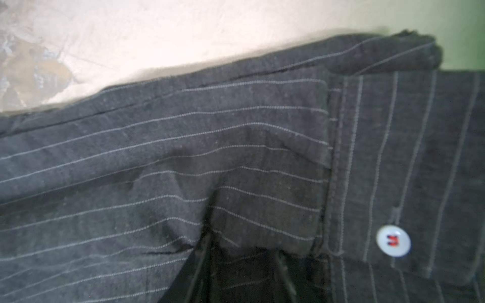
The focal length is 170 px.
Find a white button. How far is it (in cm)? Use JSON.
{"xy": [393, 239], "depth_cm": 7.4}
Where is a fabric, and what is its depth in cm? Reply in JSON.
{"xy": [258, 120], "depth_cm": 9.7}
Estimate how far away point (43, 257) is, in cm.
9.6
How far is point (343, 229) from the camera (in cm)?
8.0
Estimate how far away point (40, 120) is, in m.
0.107
